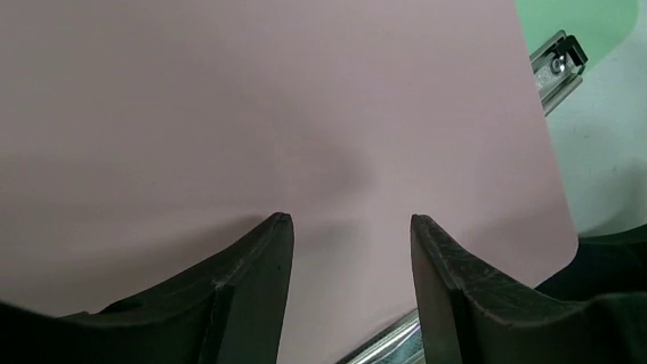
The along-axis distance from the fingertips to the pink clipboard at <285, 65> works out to 46 mm.
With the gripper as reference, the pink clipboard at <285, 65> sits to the left.
